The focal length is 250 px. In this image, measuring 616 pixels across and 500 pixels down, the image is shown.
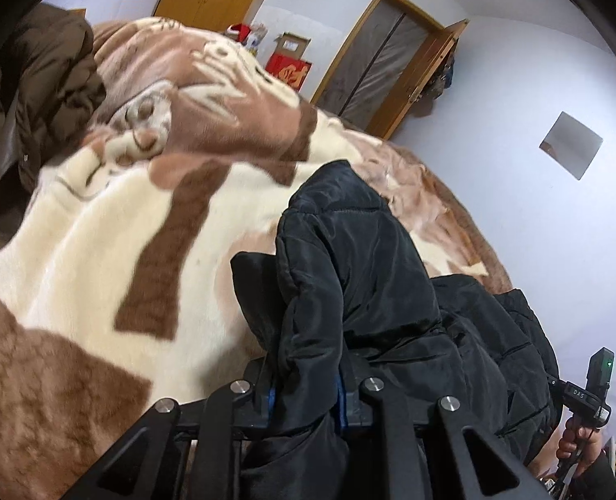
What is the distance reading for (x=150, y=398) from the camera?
157 mm

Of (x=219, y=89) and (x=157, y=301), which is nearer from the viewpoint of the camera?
(x=157, y=301)

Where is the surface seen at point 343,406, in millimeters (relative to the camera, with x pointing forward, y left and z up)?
(65, -11, -47)

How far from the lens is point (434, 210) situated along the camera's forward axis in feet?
2.51

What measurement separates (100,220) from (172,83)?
293 mm

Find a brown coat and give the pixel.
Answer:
(43,92)

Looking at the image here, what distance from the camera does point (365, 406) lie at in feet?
0.22

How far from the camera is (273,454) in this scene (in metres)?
0.06

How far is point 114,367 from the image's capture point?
15.7cm

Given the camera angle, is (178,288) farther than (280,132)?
No

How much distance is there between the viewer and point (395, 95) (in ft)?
7.16

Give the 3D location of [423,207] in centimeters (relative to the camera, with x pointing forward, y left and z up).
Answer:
(69.8, -34.6, 13.3)

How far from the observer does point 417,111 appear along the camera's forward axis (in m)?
2.21

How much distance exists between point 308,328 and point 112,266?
259 mm

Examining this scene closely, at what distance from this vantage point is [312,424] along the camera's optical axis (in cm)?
6.3

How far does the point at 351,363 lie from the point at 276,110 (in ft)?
1.86

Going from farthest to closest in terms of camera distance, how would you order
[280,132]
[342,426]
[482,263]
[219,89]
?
[482,263] > [280,132] > [219,89] > [342,426]

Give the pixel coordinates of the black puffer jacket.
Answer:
(351,276)

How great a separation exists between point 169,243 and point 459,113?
2374 mm
